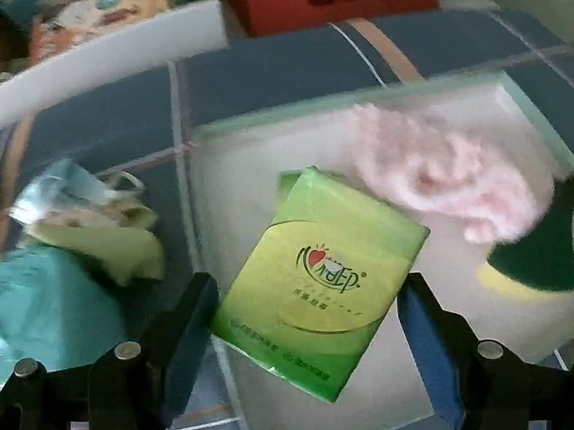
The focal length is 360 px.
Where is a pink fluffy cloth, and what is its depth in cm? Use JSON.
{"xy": [443, 177], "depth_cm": 22.5}
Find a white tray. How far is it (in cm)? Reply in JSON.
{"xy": [513, 94], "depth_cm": 29.7}
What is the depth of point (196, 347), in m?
0.10
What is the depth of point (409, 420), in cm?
15.5
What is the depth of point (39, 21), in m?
0.43
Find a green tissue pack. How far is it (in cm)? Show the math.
Position in the image: (321, 289)
Edge pixels: (253, 250), (384, 317)
Size in pixels = sqrt((384 - 253)^2 + (317 - 250)^2) = 147 px
Real size ≈ 4.4 cm
Depth = focal length * real size / size in pixels = 360 * 4.4 / 147 = 10.8 cm
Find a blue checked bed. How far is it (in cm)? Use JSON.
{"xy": [100, 94], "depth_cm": 35.9}
